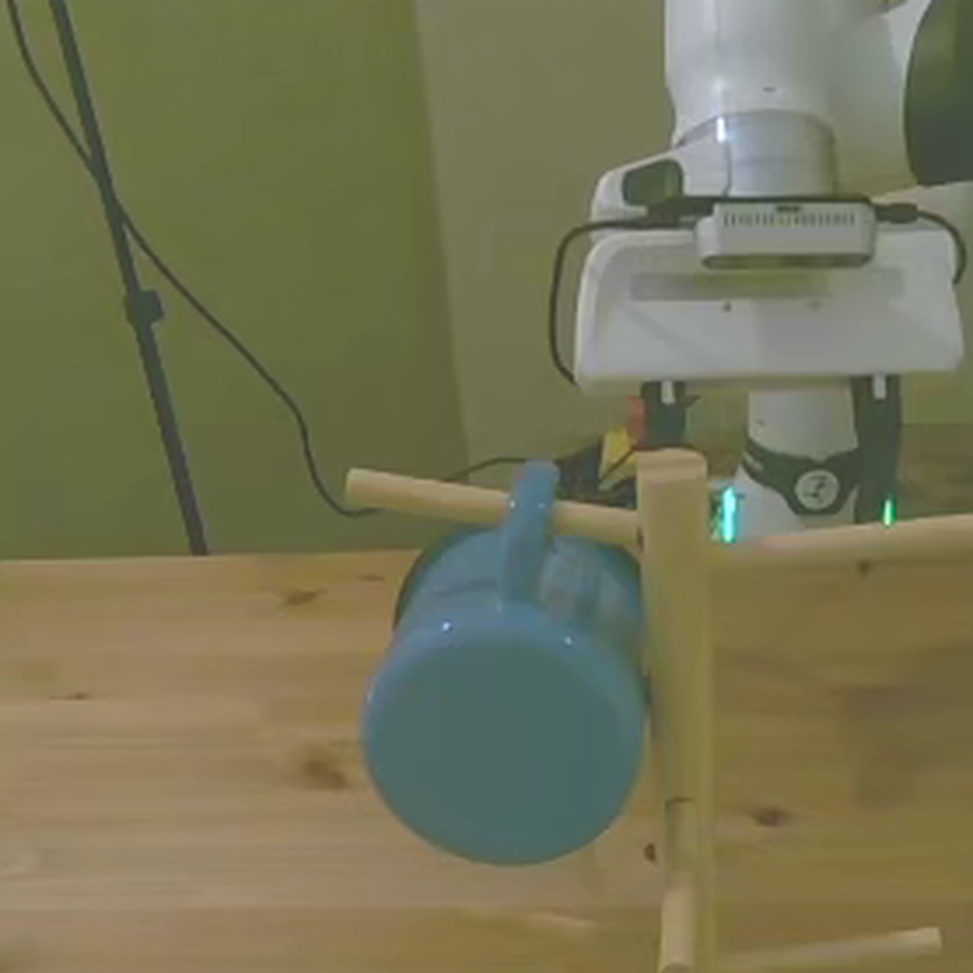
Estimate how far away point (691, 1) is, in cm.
69.7
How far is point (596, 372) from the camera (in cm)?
69.3
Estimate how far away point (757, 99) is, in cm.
67.7
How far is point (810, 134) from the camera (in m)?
0.68
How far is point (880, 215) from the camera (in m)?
0.72
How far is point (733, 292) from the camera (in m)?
0.69
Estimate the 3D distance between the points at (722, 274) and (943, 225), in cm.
12.4
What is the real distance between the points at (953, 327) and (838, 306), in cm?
6.0
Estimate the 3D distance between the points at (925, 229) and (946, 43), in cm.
10.6
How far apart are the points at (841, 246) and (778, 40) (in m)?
0.10
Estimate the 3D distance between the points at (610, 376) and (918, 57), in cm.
24.1
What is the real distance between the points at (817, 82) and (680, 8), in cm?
8.0
